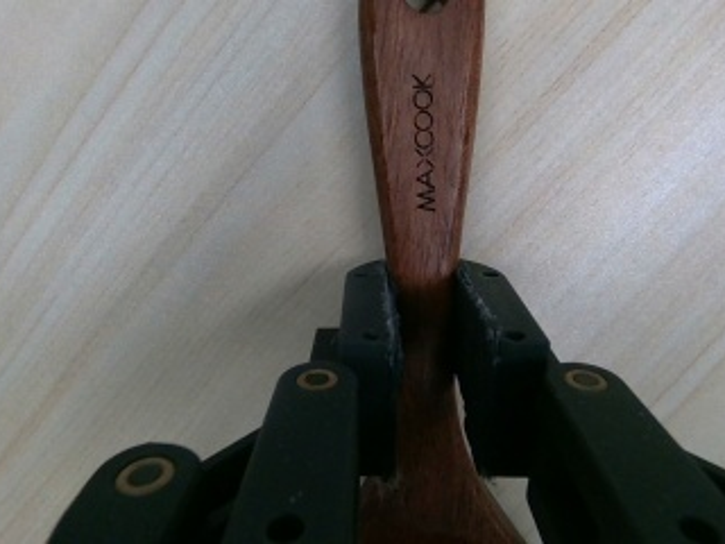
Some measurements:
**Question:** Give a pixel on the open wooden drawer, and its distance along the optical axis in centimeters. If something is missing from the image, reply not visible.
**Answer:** not visible

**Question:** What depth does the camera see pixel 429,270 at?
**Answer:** ~8.6 cm.

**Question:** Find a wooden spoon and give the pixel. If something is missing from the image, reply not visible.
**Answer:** 420,137

